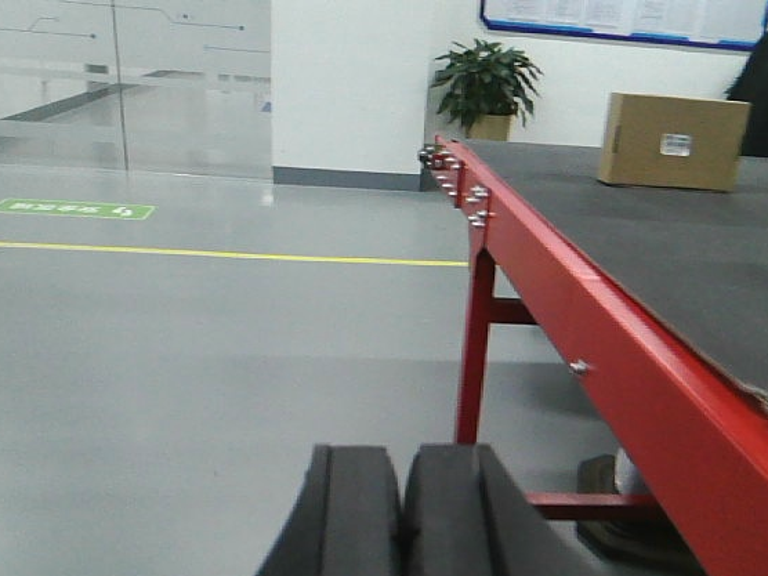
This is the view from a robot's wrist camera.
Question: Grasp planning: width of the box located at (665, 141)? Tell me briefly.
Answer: For the box located at (665, 141), the width is 0.15 m.

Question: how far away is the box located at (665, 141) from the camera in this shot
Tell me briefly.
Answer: The estimated depth of the box located at (665, 141) from the camera is 1.20 m.

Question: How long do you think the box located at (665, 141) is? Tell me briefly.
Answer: The length of the box located at (665, 141) is about 0.23 m.

